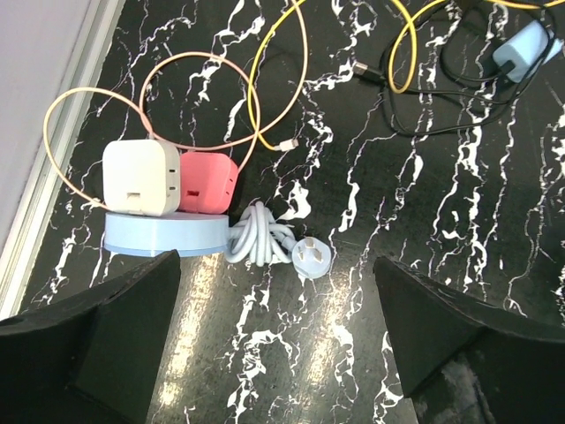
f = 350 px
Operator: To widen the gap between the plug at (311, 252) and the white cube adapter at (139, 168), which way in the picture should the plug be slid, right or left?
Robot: right
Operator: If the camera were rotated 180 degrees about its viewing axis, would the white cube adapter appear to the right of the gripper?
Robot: yes
